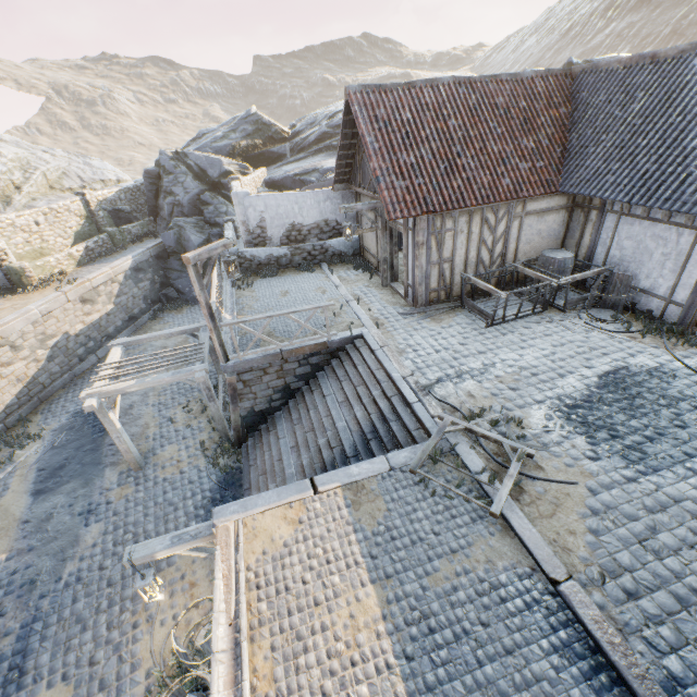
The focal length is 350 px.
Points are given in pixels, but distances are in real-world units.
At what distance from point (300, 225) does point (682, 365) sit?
13284 millimetres

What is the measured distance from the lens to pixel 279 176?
22.5 m

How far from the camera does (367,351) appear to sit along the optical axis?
969 centimetres

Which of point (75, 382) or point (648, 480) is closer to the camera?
point (648, 480)

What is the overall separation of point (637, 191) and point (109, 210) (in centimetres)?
2570

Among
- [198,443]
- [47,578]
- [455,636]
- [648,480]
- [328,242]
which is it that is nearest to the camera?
[455,636]

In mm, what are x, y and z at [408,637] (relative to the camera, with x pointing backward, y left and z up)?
(-4195, -728, -3481)

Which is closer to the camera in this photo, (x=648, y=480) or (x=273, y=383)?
(x=648, y=480)

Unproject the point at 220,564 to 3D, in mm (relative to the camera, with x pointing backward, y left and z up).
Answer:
(-5062, 1859, -3140)

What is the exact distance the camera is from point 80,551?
884 cm

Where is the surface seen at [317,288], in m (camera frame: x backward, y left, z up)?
(-13.34, 1.19, 2.31)

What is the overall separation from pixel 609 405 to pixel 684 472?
1609mm

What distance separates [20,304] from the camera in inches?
577

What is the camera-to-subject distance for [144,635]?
7211 millimetres

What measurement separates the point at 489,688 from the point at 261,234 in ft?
49.6

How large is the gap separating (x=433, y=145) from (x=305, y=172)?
13896 mm

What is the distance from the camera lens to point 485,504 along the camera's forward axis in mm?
5312

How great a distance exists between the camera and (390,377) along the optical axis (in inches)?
334

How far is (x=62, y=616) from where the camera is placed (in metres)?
7.63

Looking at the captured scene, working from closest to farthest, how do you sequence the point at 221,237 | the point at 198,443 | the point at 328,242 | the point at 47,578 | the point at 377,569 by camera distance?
the point at 377,569
the point at 47,578
the point at 198,443
the point at 328,242
the point at 221,237

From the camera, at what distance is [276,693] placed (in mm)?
3887

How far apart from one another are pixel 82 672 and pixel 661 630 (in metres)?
9.73

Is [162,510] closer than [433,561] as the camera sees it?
No
